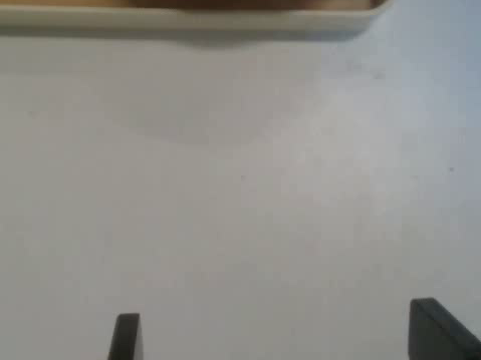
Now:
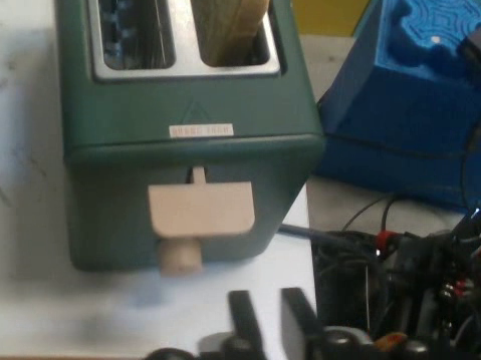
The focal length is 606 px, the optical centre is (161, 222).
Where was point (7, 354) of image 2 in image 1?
out of view
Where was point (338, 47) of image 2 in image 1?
out of view
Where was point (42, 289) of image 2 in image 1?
out of view
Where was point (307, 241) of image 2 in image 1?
out of view
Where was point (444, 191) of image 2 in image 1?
out of view
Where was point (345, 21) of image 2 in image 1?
out of view
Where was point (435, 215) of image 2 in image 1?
out of view
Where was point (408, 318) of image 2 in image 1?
out of view
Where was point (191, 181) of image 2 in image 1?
out of view
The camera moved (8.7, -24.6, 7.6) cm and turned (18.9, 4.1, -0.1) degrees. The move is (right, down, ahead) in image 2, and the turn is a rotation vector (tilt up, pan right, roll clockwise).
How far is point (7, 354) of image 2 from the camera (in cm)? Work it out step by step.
In image 1: out of view, so can't triangulate
Estimated depth ≈ 38.7 cm
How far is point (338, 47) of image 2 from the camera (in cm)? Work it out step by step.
In image 1: out of view, so can't triangulate
Estimated depth ≈ 125.2 cm
